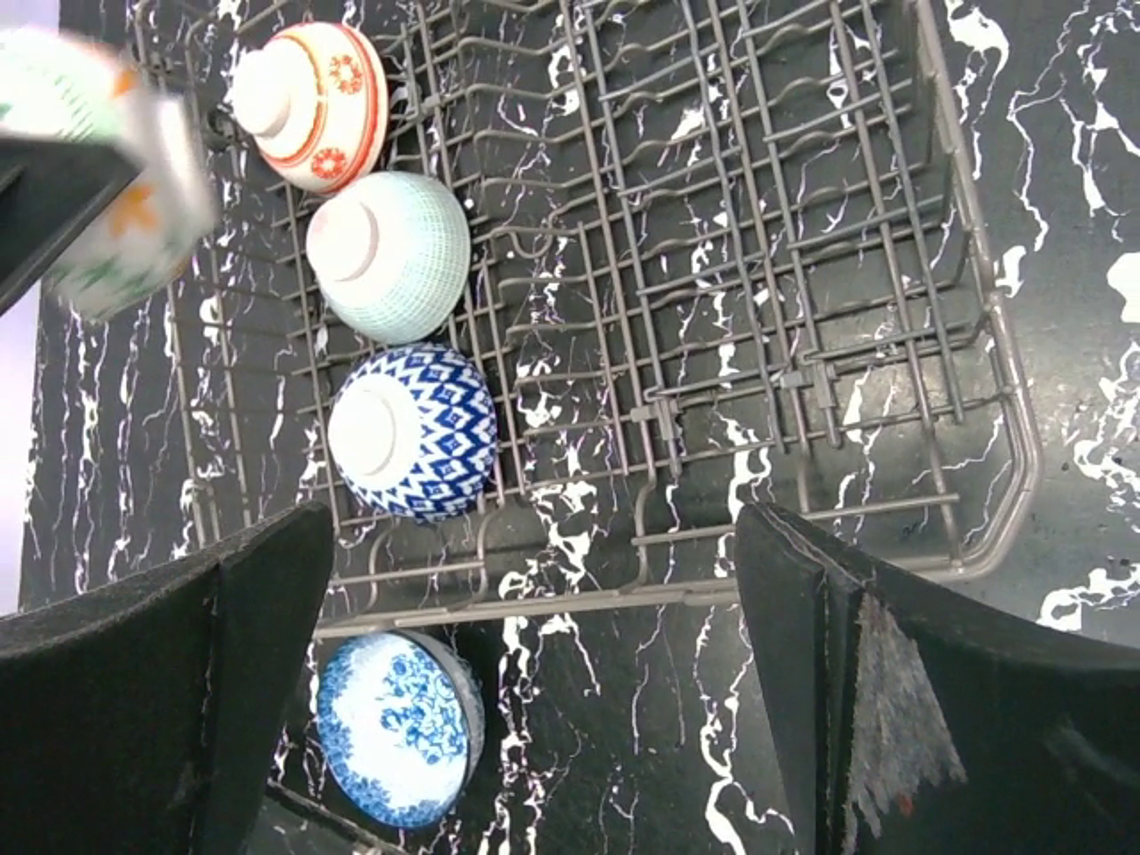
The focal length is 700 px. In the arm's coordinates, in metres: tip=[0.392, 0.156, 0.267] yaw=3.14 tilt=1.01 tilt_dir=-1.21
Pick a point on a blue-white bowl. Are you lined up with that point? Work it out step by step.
Blue-white bowl: pixel (401, 722)
Where the gripper would land if lowered straight down: (773, 481)
Error right in the image ≈ -0.241 m
Error up in the image ≈ -0.163 m
Image right, in the arm's axes = (cos(yaw), sin(yaw)) = (cos(3.14), sin(3.14)) = (-1.000, 0.002)
Image up, in the arm's axes = (-sin(yaw), cos(yaw)) = (-0.002, -1.000)
Move = error right × image right + error up × image up = -0.241 × (-1.000, 0.002) + (-0.163) × (-0.002, -1.000) = (0.241, 0.163) m
Target = tip + move = (0.392, 0.156) + (0.241, 0.163) = (0.633, 0.319) m
Distance to move = √(0.241² + 0.163²) = 0.291 m
Lined up (within 0.02 m)? 0.291 ≥ 0.02, so no
